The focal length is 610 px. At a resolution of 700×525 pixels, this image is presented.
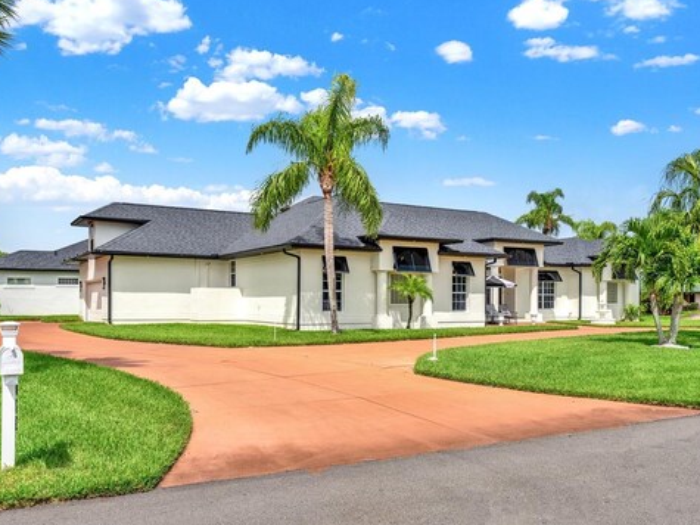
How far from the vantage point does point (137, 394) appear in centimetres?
997

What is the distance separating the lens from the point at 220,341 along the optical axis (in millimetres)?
19867

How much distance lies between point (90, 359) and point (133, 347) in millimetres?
3369

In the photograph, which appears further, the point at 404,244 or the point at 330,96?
the point at 404,244

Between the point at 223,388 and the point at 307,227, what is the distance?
1695 cm

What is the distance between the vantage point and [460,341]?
22.5 m

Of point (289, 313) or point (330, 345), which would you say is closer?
point (330, 345)

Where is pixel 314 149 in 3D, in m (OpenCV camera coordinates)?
(-1.31, -4.16, 22.87)

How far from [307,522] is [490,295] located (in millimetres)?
31875

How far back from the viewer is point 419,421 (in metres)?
8.29

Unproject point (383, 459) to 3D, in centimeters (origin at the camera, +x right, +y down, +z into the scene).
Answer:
(36, 207, 640)

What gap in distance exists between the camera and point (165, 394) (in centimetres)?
1001

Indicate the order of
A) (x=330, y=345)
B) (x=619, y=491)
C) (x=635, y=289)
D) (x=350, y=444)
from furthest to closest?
(x=635, y=289) > (x=330, y=345) > (x=350, y=444) > (x=619, y=491)

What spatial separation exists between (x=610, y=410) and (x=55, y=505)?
754 centimetres

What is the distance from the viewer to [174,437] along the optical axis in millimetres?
7105

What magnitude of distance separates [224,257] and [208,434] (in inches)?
949

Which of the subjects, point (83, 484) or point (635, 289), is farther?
point (635, 289)

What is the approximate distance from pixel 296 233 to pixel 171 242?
8106mm

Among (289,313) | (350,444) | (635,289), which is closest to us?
(350,444)

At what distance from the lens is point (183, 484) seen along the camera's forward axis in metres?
5.58

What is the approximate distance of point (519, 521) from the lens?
4.57 metres

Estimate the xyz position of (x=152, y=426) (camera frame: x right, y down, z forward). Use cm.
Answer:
(-246, 205, 762)

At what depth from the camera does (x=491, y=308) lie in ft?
111
